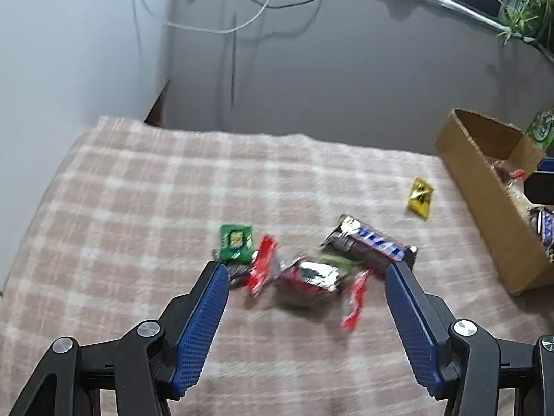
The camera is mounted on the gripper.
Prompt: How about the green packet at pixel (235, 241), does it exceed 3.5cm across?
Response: no

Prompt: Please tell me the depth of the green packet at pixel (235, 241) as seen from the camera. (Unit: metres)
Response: 0.222m

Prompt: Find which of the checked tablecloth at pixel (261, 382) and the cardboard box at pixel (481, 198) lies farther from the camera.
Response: the cardboard box

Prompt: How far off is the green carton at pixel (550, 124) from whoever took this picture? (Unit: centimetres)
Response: 77.2cm

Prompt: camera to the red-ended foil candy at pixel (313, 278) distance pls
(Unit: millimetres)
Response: 195mm

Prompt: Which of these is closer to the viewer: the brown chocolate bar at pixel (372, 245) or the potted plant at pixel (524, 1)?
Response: the brown chocolate bar

